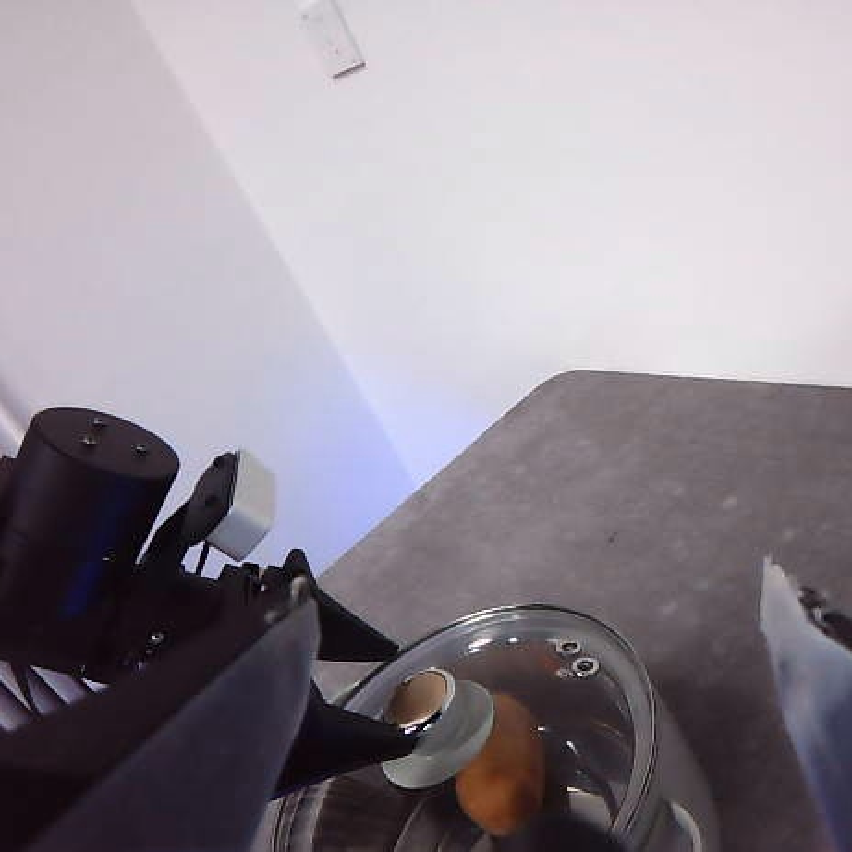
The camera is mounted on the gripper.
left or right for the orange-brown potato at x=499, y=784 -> Easy: left.
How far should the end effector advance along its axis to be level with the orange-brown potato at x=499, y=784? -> 277 millimeters ahead.
